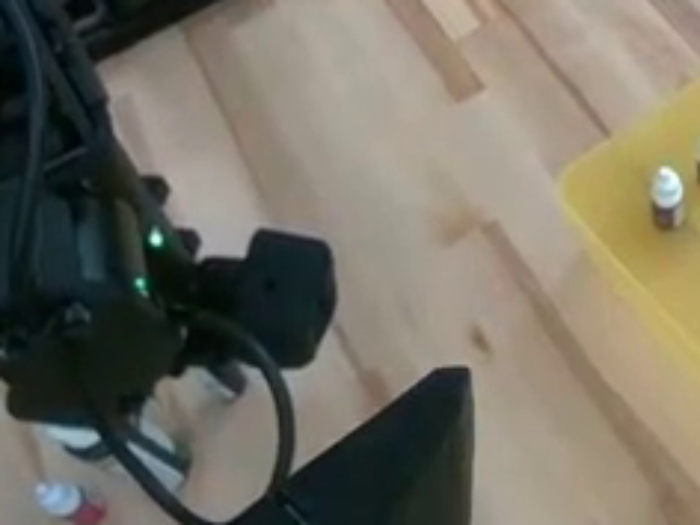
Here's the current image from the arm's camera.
hey which is further back, point (215,351) or point (117,410)
point (215,351)
Compute the norm of the vector from point (226,327) to point (215,351). Measure in centimeters.
2.4 centimeters
Depth to point (232,78), please. Measure in centimeters.
73.5 centimeters
Does point (651,505) sit beyond the 20 centimeters mark from the camera? Reply YES or NO.
YES
how about point (621,137), is it farther than 80 centimeters from the camera
Reply YES or NO.
NO
